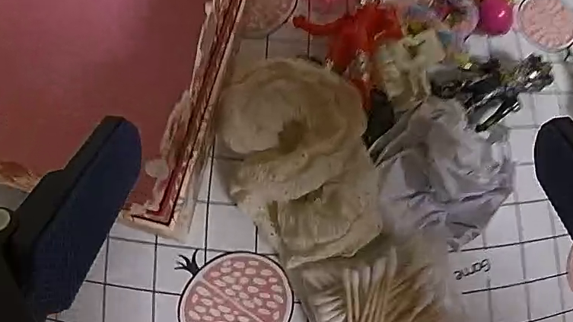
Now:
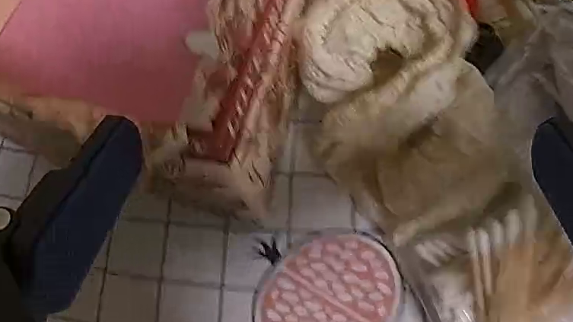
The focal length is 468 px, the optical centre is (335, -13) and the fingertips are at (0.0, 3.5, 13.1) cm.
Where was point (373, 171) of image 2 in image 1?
[274, 213]
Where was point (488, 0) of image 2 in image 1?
[387, 70]
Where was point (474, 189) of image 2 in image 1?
[351, 239]
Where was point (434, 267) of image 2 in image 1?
[318, 290]
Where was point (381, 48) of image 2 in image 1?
[288, 121]
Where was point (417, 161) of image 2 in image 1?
[309, 213]
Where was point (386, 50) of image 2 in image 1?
[291, 123]
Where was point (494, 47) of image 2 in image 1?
[386, 113]
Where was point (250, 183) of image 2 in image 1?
[180, 225]
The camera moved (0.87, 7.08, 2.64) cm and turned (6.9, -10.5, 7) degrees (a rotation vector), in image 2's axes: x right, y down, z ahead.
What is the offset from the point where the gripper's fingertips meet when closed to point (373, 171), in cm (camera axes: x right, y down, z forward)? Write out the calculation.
Match in image 1: (274, 213)
Lens distortion: too large to triangulate
Depth ≈ 19.2 cm
Right of the camera ≈ 1.7 cm
Down from the camera ≈ 8.0 cm
From the fingertips = (right, down, depth) − fingertips = (1.7, 8.0, 19.2) − (0.0, 3.5, 13.1) = (1.7, 4.5, 6.1) cm
Between the fingers? no
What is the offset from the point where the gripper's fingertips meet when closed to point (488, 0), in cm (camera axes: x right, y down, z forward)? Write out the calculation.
Match in image 1: (387, 70)
Lens distortion: small
With the camera's turn undone = (387, 70) rotated by (-6.9, 10.5, -7) degrees = (494, 121)
Parallax in y = 121 − 0 = 121 px
Pixels from centre = 121 − (-13) = 134 px
Depth = (focal length × move down − pixels from centre × move ahead) ÷ parallax = (468 × 7.08 − 134 × 2.64) ÷ 121 = (3313.44 − 353.76) ÷ 121 = 2959.68 ÷ 121 = 24.5 cm
Right of the camera ≈ 8.4 cm
Down from the camera ≈ 0.7 cm
From the fingertips = (right, down, depth) − fingertips = (8.4, 0.7, 24.5) − (0.0, 3.5, 13.1) = (8.4, -2.8, 11.4) cm
Between the fingers? no
